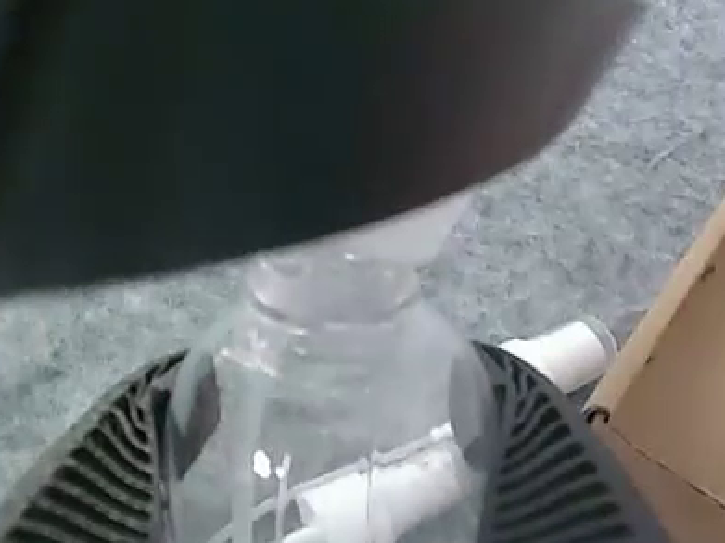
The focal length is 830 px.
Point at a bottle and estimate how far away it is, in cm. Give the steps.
Location: (330, 410)
Edges: (169, 416), (490, 416)
Apparent span = 490 - 169 = 321 px
Physical span: about 4.1 cm
Depth = focal length * physical span / apparent span = 830 * 4.1 / 321 = 10.6 cm
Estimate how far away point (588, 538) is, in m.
0.085
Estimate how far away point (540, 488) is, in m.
0.092
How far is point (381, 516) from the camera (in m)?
0.104
